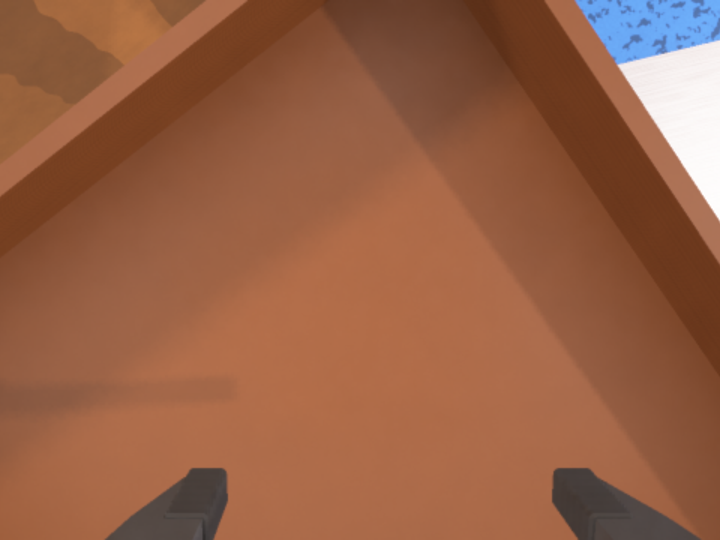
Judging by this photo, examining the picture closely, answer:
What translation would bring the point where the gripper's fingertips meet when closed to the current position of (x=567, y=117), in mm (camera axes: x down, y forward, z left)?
(-87, 46, -53)

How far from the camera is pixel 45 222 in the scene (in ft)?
0.536

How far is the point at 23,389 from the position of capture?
0.169 metres

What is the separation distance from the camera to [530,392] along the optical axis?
178mm

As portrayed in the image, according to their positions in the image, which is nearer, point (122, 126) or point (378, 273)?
point (122, 126)

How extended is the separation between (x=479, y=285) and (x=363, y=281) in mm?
37

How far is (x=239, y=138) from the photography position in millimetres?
164

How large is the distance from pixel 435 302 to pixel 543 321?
36 mm

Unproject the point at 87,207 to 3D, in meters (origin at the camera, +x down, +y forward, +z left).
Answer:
(-0.020, 0.164, 0.086)

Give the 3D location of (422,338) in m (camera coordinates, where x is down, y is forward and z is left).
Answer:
(0.022, 0.174, -0.020)

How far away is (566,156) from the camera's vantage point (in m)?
0.170

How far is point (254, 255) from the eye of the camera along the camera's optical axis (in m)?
0.168

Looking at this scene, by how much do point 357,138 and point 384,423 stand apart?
93 millimetres

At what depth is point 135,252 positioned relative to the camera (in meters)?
0.166

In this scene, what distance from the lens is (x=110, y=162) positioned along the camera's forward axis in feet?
0.512

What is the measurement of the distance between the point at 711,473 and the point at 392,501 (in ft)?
0.355

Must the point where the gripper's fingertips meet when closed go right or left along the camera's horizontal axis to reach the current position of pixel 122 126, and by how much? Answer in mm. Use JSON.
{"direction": "left", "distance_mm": 69}

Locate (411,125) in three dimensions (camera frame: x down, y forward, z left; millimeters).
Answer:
(-45, 166, -16)

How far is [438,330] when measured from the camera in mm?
174

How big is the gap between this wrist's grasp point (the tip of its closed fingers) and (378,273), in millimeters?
76

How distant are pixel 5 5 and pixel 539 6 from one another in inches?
27.93

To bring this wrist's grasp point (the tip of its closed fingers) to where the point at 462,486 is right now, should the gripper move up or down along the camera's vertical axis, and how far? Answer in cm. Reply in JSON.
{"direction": "down", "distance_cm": 2.9}

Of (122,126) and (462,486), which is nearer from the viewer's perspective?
(122,126)
